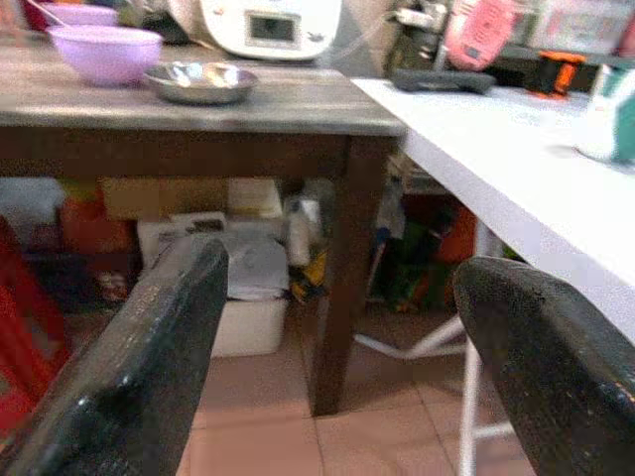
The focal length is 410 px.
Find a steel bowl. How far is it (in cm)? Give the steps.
Position in the image: (180, 89)
Edges: (146, 81), (254, 85)
Size in pixels = √((254 − 146)² + (85 − 81)²) = 108 px
True size ≈ 14.1 cm
Distance = focal length × true size ÷ size in pixels = 410 × 14.1 ÷ 108 = 53.5 cm
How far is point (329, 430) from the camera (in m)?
0.927
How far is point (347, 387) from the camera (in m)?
1.025
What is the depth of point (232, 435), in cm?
89.8
